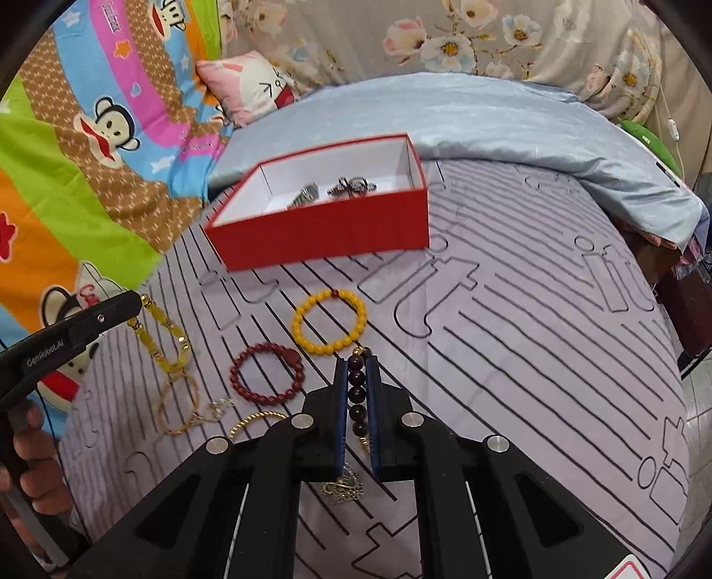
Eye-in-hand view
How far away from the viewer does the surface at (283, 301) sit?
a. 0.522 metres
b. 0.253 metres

b. 0.253 metres

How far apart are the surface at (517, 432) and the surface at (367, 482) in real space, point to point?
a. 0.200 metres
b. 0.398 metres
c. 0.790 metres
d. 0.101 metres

d. 0.101 metres

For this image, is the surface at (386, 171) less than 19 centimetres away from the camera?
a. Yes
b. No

b. No

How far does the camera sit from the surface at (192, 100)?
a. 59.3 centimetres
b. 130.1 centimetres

a. 59.3 centimetres

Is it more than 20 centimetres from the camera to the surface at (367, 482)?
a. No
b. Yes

a. No

